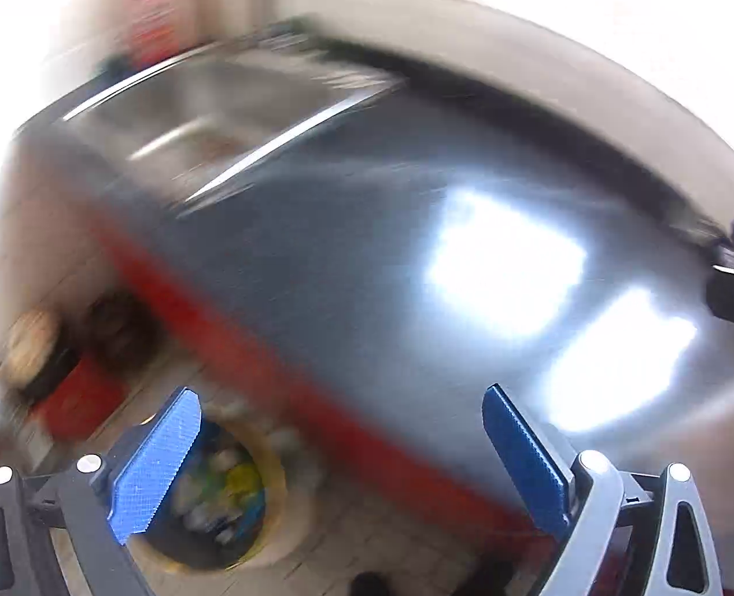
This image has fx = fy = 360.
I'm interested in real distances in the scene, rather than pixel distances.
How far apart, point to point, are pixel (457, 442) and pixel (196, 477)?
approximately 22.1 in

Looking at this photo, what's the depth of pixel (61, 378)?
approximately 25.5 in

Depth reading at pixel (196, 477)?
approximately 21.6 in

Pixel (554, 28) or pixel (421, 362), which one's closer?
pixel (421, 362)

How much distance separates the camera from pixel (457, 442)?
approximately 8.2 in

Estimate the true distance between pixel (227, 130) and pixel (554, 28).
approximately 25.9 in

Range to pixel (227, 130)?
approximately 26.0 in

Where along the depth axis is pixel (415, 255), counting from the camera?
approximately 11.4 in

